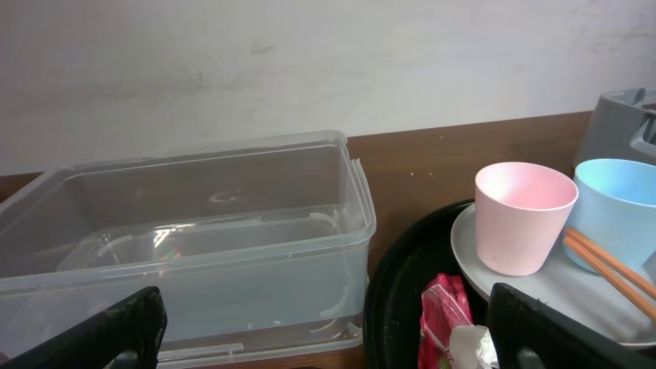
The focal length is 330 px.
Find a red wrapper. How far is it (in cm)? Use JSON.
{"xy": [445, 303], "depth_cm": 26.7}
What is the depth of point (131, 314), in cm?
8.0
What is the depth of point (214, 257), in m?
0.216
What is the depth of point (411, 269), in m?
0.324
